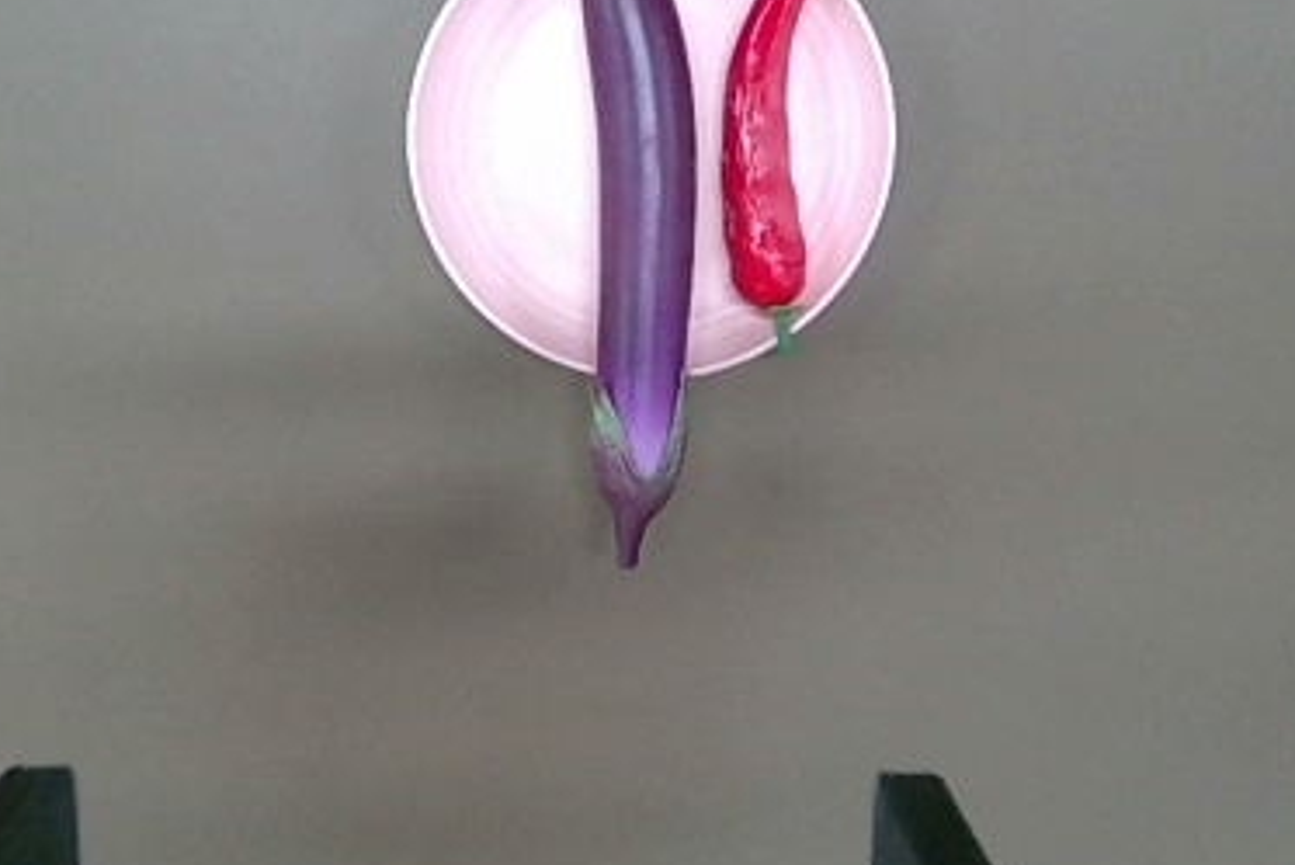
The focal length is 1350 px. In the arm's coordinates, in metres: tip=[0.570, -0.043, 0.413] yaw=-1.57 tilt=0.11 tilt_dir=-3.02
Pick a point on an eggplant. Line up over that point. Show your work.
Eggplant: at (637, 50)
Going straight down, the gripper lands at: (529, 255)
Error right in the image ≈ 0.044 m
Error up in the image ≈ 0.085 m
Image right, in the arm's axes = (cos(yaw), sin(yaw)) = (cos(-1.57), sin(-1.57)) = (0.001, -1.000)
Image up, in the arm's axes = (-sin(yaw), cos(yaw)) = (1.000, 0.001)
Move = error right × image right + error up × image up = 0.044 × (0.001, -1.000) + 0.085 × (1.000, 0.001) = (0.085, -0.044) m
Target = tip + move = (0.570, -0.043) + (0.085, -0.044) = (0.655, -0.087) m
Distance to move = √(0.085² + (-0.044)²) = 0.096 m
Lined up already (within 0.02 m)? 0.096 ≥ 0.02, so no
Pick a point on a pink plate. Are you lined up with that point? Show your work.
Pink plate: at (498, 102)
Going straight down, the gripper lands at: (529, 255)
Error right in the image ≈ -0.011 m
Error up in the image ≈ 0.064 m
Image right, in the arm's axes = (cos(yaw), sin(yaw)) = (cos(-1.57), sin(-1.57)) = (0.001, -1.000)
Image up, in the arm's axes = (-sin(yaw), cos(yaw)) = (1.000, 0.001)
Move = error right × image right + error up × image up = -0.011 × (0.001, -1.000) + 0.064 × (1.000, 0.001) = (0.064, 0.011) m
Target = tip + move = (0.570, -0.043) + (0.064, 0.011) = (0.634, -0.032) m
Distance to move = √(0.064² + 0.011²) = 0.065 m
Lined up (within 0.02 m)? 0.065 ≥ 0.02, so no
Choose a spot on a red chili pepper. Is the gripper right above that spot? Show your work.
Red chili pepper: at (769, 251)
Going straight down, the gripper lands at: (529, 255)
Error right in the image ≈ 0.097 m
Error up in the image ≈ 0.004 m
Image right, in the arm's axes = (cos(yaw), sin(yaw)) = (cos(-1.57), sin(-1.57)) = (0.001, -1.000)
Image up, in the arm's axes = (-sin(yaw), cos(yaw)) = (1.000, 0.001)
Move = error right × image right + error up × image up = 0.097 × (0.001, -1.000) + 0.004 × (1.000, 0.001) = (0.004, -0.097) m
Target = tip + move = (0.570, -0.043) + (0.004, -0.097) = (0.574, -0.140) m
Distance to move = √(0.004² + (-0.097)²) = 0.097 m
Lined up (within 0.02 m)? 0.097 ≥ 0.02, so no
